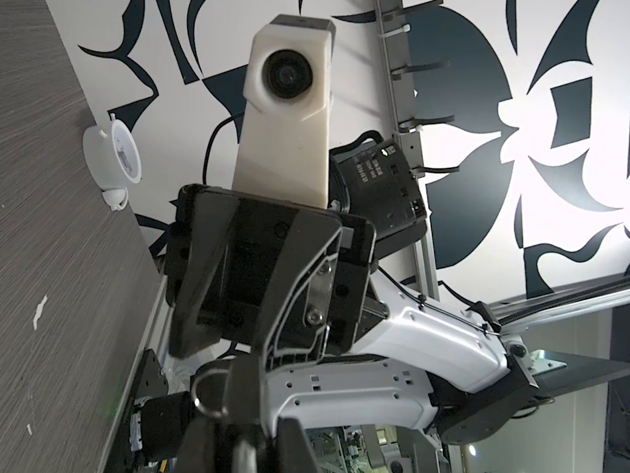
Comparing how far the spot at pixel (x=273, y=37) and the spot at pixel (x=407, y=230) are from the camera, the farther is the spot at pixel (x=407, y=230).
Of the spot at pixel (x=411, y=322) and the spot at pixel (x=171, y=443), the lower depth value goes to the spot at pixel (x=411, y=322).
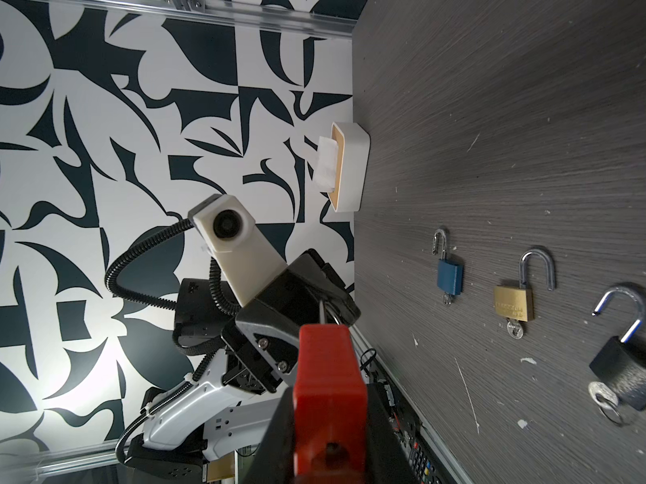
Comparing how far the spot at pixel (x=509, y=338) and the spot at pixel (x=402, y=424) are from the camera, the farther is the spot at pixel (x=509, y=338).
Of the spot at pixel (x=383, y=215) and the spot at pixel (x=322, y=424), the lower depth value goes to the spot at pixel (x=322, y=424).
